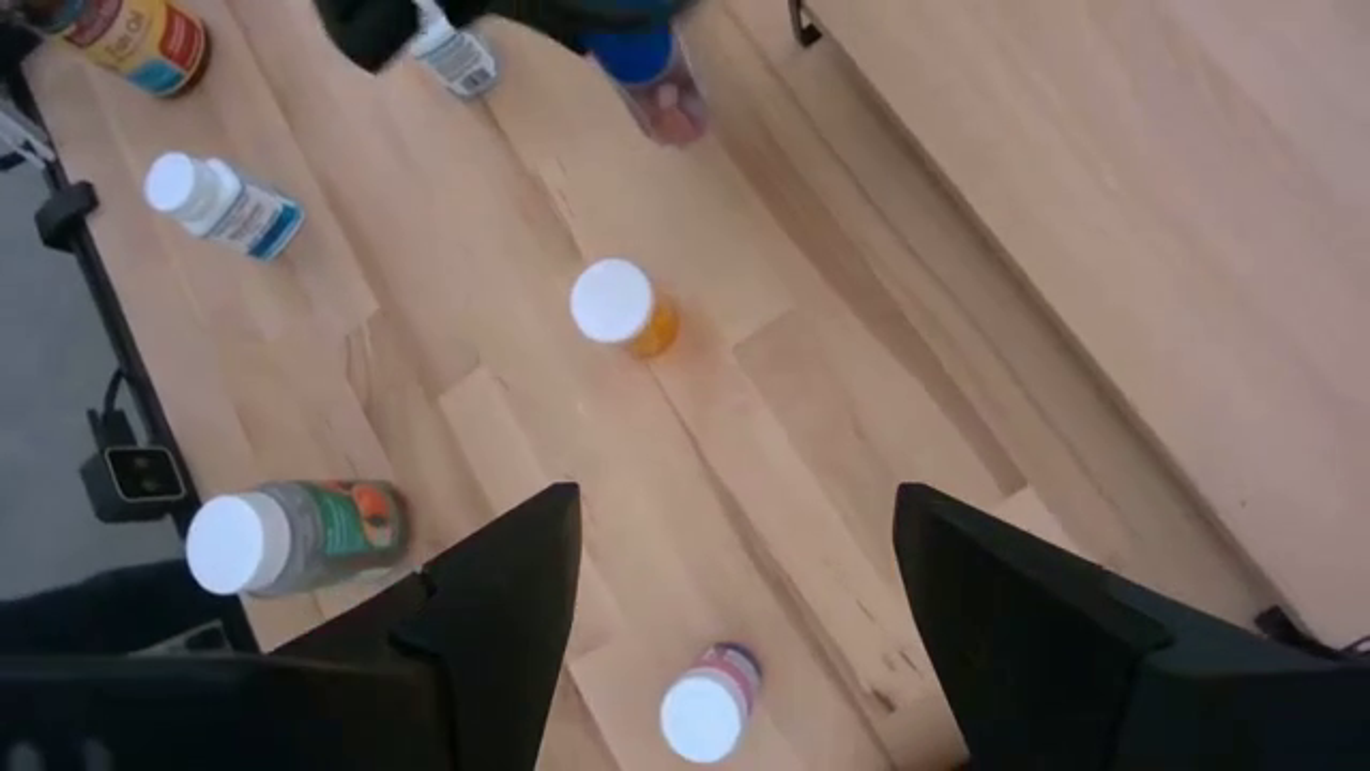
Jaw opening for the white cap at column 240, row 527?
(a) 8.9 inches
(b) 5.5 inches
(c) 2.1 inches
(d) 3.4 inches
(c)
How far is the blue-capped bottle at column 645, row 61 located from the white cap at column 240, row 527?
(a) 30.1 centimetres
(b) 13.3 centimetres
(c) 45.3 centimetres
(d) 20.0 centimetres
(a)
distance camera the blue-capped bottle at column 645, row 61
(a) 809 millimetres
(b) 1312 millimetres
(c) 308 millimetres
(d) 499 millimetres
(c)
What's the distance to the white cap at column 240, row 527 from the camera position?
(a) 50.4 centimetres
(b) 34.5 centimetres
(b)
